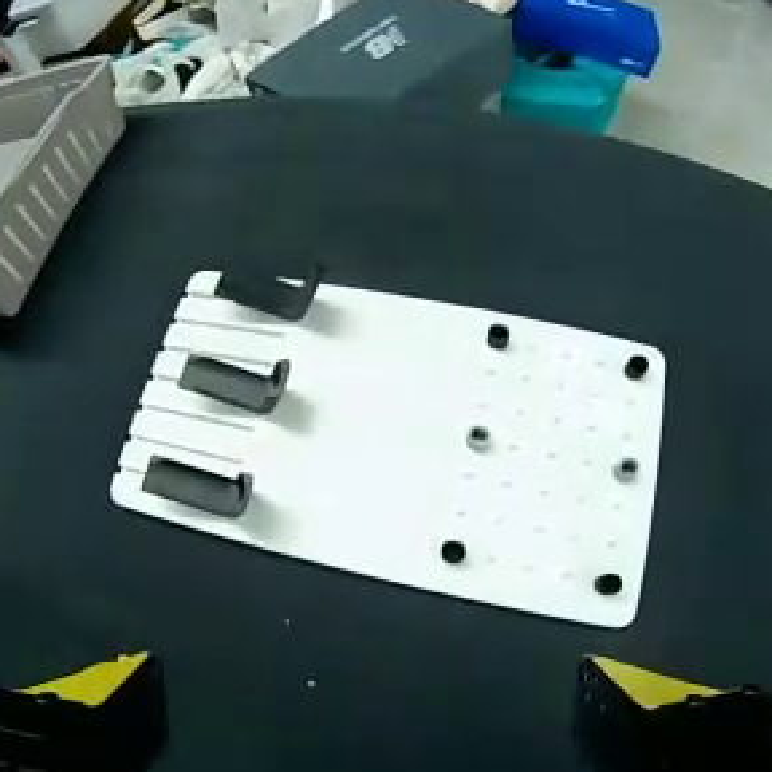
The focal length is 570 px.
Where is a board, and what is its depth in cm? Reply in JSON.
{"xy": [550, 481], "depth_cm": 28.2}
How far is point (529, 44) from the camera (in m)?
0.971
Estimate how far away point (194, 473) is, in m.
0.285
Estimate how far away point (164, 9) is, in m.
0.814
